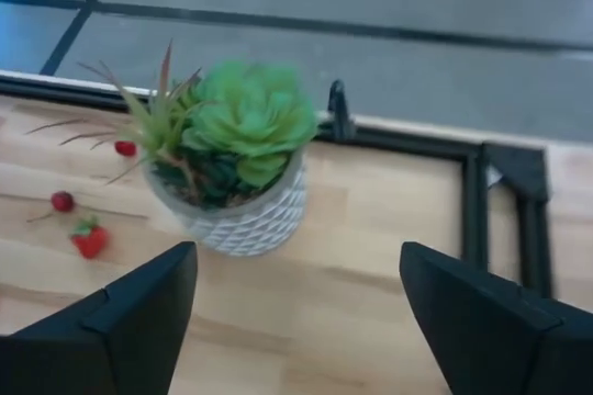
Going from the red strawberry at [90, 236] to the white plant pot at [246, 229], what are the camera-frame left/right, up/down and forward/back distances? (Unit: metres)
Right 0.165 m, up 0.014 m, back 0.079 m
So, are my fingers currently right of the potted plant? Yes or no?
Yes
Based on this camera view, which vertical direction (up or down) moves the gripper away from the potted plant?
Down
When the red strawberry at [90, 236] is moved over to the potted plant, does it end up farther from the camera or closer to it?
Closer
